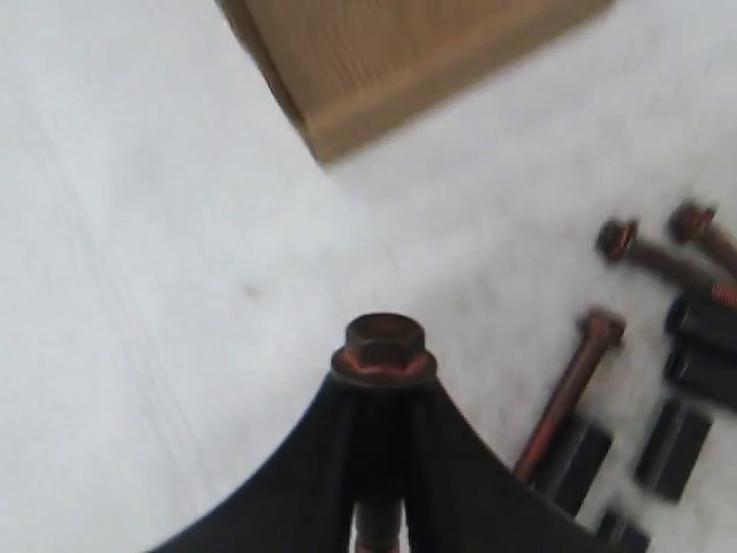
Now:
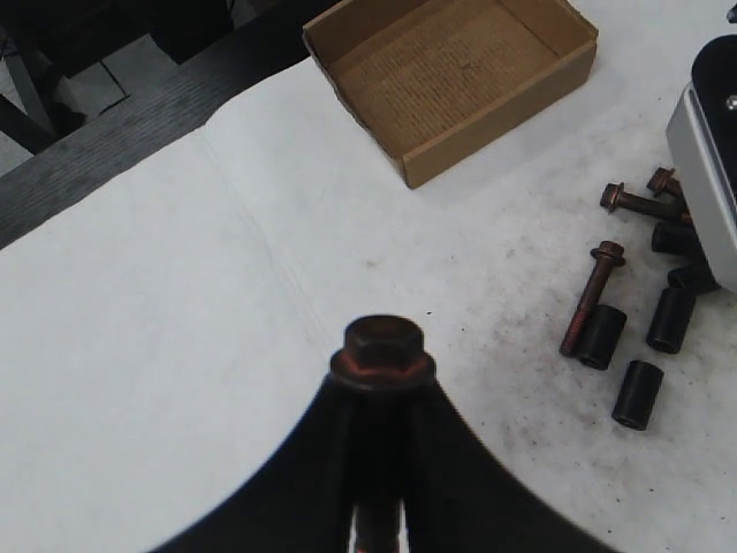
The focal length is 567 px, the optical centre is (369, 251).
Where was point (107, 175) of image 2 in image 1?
out of view
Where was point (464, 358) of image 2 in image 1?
hidden
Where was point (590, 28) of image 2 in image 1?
out of view
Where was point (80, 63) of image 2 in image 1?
out of view
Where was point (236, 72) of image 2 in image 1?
out of view
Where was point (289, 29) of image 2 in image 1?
out of view
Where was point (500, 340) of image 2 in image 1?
hidden
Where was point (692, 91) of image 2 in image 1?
moved
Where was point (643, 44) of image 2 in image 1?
out of view
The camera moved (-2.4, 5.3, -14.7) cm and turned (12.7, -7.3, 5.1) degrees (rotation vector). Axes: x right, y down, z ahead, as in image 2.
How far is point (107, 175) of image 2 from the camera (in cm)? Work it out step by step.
Match in image 1: out of view, so can't triangulate
Depth ≈ 47.4 cm
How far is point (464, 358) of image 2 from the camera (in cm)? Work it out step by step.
Match in image 1: hidden, so can't triangulate
Depth ≈ 34.7 cm
